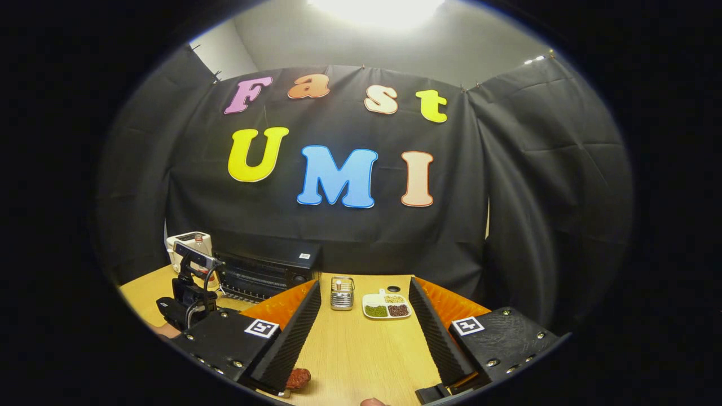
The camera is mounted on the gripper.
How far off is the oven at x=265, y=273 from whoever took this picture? I'd say 533 millimetres.
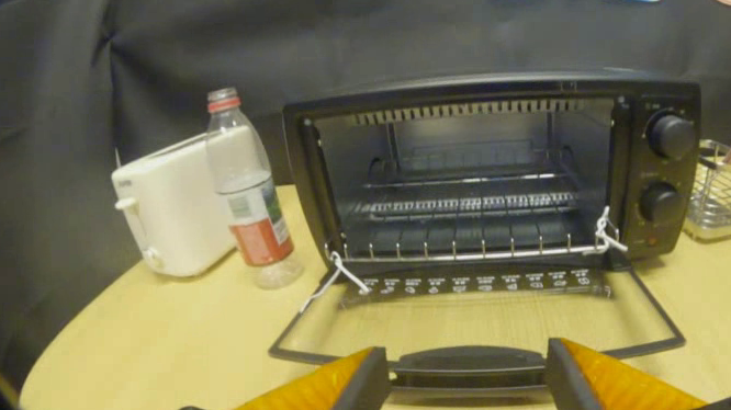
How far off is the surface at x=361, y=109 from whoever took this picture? I'd say 262 millimetres.
